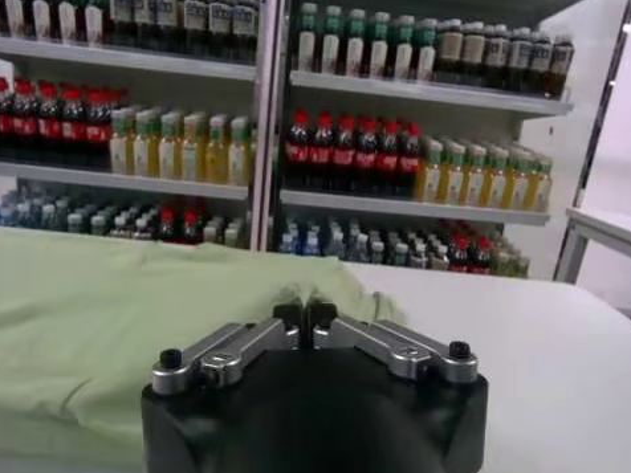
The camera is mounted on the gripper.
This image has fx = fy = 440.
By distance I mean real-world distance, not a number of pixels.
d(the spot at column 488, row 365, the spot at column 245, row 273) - 0.27 m
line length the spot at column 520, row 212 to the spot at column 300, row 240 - 0.72 m
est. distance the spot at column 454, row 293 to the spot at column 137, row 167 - 1.13 m
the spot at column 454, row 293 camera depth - 0.52 m
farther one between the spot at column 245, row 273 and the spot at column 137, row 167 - the spot at column 137, row 167
